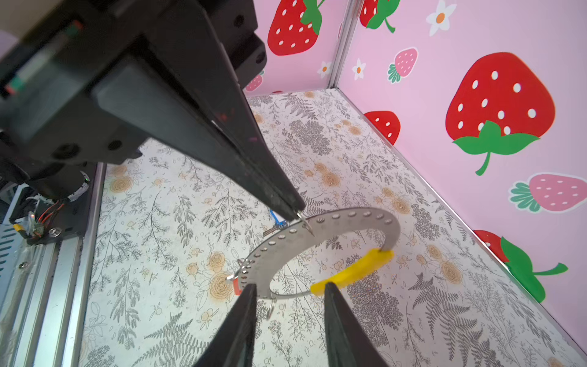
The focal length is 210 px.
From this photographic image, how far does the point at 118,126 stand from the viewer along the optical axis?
0.266 ft

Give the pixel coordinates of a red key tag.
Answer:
(236,286)

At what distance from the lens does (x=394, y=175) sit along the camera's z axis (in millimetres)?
544

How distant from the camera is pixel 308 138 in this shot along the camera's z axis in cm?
58.8

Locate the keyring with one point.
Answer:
[330,222]

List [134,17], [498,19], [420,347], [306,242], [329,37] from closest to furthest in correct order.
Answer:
[134,17] → [306,242] → [420,347] → [498,19] → [329,37]

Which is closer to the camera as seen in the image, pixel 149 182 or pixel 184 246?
pixel 184 246

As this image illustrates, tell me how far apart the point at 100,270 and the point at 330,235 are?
1.310 feet

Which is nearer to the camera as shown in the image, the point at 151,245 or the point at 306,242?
the point at 306,242

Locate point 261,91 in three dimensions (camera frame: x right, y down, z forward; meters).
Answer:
(-0.105, -0.298, 0.750)

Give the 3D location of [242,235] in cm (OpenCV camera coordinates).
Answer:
(-9.0, 10.0, 38.8)

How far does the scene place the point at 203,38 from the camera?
6.8 cm

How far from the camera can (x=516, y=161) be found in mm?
400

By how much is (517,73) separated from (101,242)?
788 millimetres

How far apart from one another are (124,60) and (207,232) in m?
0.358

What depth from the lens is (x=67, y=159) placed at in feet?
0.246

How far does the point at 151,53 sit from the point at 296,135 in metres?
0.529

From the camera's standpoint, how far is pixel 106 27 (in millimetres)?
63

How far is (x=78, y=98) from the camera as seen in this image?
6.4cm
